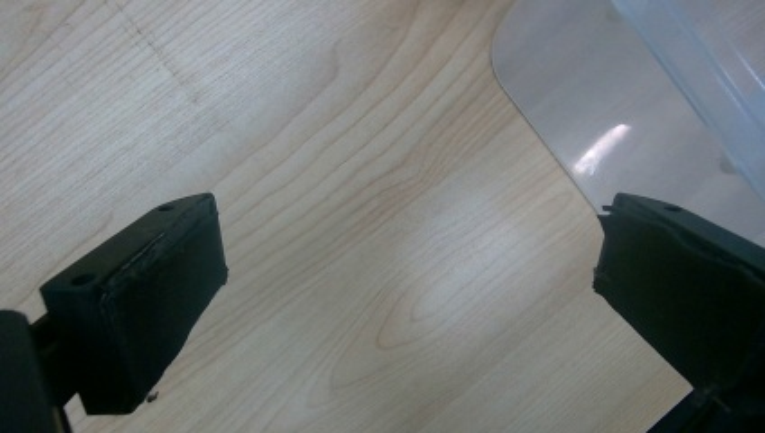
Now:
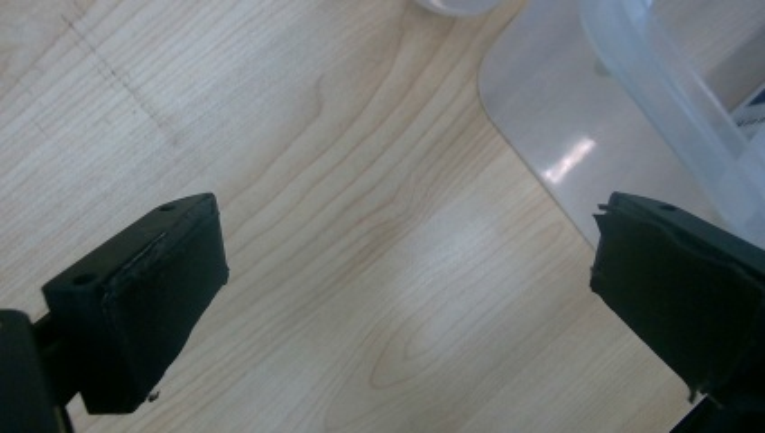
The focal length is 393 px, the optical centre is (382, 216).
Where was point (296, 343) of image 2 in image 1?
[306, 300]
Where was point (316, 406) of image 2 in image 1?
[323, 364]
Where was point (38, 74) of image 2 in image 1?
[68, 31]
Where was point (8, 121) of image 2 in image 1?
[38, 75]
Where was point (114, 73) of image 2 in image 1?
[140, 31]
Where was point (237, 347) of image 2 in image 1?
[248, 301]
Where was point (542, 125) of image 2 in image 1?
[553, 95]
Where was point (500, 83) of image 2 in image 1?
[513, 53]
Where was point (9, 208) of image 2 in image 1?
[36, 158]
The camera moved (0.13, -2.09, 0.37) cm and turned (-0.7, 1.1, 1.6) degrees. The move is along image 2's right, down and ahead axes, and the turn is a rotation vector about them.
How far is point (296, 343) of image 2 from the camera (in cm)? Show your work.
Match in image 1: (306, 300)
Lens distortion: small
With the camera's turn undone = (306, 300) rotated by (0.7, -1.1, -1.6) degrees = (301, 298)
Parallax in y = 298 - 343 = -45 px
Pixels from centre = 298 - 216 = 82 px
Depth = (focal length * move down - pixels from centre * move ahead) / parallax = (393 * (-2.09) - 82 * 0.37) / (-45) = (-821.37 - 30.34) / (-45) = -851.71 / (-45) = 18.9 cm
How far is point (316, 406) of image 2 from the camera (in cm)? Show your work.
Match in image 1: (323, 364)
Lens distortion: small
With the camera's turn undone = (323, 364) rotated by (0.7, -1.1, -1.6) degrees = (320, 361)
Parallax in y = 361 - 406 = -45 px
Pixels from centre = 361 - 216 = 145 px
Depth = (focal length * move down - pixels from centre * move ahead) / parallax = (393 * (-2.09) - 145 * 0.37) / (-45) = (-821.37 - 53.65) / (-45) = -875.02 / (-45) = 19.4 cm
